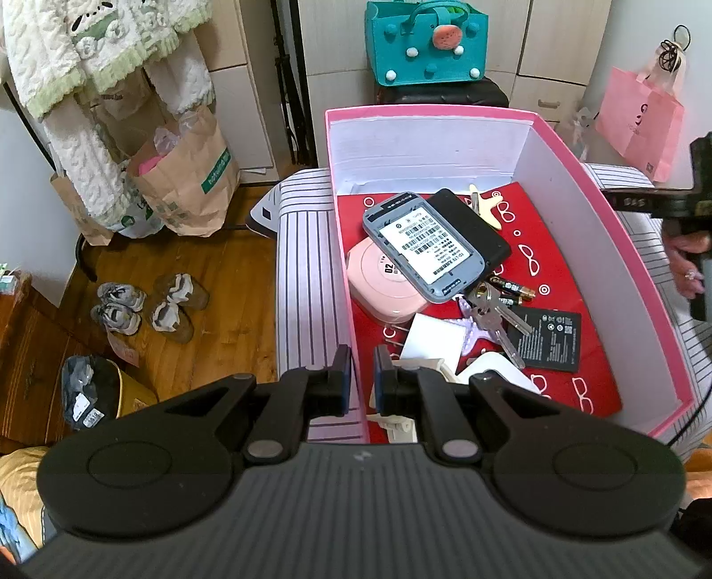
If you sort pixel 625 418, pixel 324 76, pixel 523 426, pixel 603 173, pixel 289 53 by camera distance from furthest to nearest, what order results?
pixel 289 53
pixel 324 76
pixel 603 173
pixel 625 418
pixel 523 426

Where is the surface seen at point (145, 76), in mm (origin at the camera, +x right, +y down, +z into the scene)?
(-714, -659, 785)

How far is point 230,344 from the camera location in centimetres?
96.6

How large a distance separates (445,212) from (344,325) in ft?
0.43

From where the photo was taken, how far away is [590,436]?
0.173 feet

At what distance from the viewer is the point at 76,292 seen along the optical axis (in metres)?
1.00

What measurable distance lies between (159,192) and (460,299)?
87.1cm

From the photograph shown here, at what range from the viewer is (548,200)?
0.28 meters

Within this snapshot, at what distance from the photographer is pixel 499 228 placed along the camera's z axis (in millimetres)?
294

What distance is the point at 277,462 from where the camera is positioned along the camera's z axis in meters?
0.06

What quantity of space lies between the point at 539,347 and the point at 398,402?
178 mm

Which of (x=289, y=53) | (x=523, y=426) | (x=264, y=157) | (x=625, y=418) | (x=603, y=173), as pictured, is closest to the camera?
(x=523, y=426)

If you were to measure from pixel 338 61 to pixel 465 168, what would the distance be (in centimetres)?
73.4

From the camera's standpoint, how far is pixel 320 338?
258 millimetres

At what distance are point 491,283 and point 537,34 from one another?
1034 mm

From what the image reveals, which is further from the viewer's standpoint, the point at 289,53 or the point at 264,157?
the point at 264,157

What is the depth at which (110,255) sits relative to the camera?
1160 millimetres

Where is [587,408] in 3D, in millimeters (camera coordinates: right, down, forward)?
(171, 101, 192)

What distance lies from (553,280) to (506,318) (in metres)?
0.06

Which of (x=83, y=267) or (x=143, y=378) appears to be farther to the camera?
(x=83, y=267)

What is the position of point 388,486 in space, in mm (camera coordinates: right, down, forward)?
(5, 37, 49)

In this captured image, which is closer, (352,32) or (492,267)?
(492,267)

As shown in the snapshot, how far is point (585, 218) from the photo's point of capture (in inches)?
8.91
